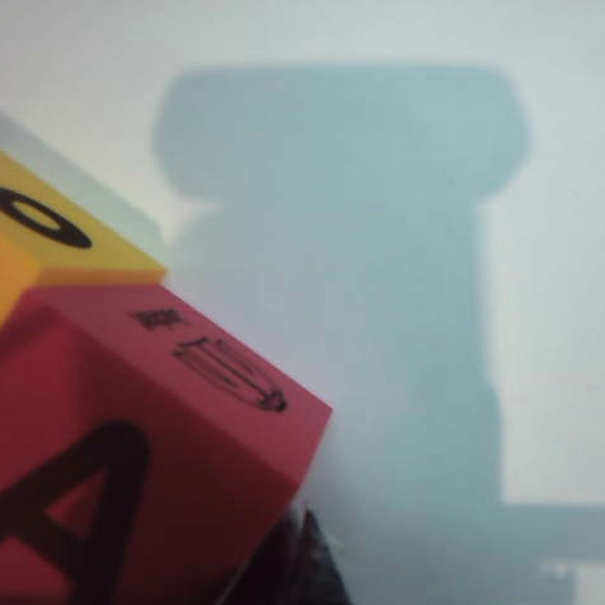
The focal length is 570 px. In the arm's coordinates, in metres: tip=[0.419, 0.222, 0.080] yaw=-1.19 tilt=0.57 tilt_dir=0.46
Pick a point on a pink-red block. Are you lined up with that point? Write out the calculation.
Pink-red block: at (127, 450)
Spot straight below the gripper: (324, 462)
Error right in the picture ≈ -0.023 m
Error up in the picture ≈ 0.016 m
Picture right, in the arm's axes = (cos(yaw), sin(yaw)) = (cos(-1.19), sin(-1.19)) = (0.372, -0.928)
Picture up, in the arm's axes = (-sin(yaw), cos(yaw)) = (0.928, 0.372)
Move = error right * picture right + error up * picture up = -0.023 * (0.372, -0.928) + 0.016 * (0.928, 0.372) = (0.006, 0.027) m
New position = tip + move = (0.419, 0.222) + (0.006, 0.027) = (0.425, 0.249) m
Distance to move = sqrt(0.006^2 + 0.027^2) = 0.028 m
Lined up (within 0.02 m)? 0.028 >= 0.02, so no
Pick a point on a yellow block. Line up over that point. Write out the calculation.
Yellow block: at (15, 236)
Spot straight below the gripper: (324, 462)
Error right in the picture ≈ -0.043 m
Error up in the picture ≈ 0.046 m
Picture right, in the arm's axes = (cos(yaw), sin(yaw)) = (cos(-1.19), sin(-1.19)) = (0.372, -0.928)
Picture up, in the arm's axes = (-sin(yaw), cos(yaw)) = (0.928, 0.372)
Move = error right * picture right + error up * picture up = -0.043 * (0.372, -0.928) + 0.046 * (0.928, 0.372) = (0.027, 0.057) m
New position = tip + move = (0.419, 0.222) + (0.027, 0.057) = (0.446, 0.279) m
Distance to move = sqrt(0.027^2 + 0.057^2) = 0.063 m
Lined up already (within 0.02 m)? 0.063 >= 0.02, so no
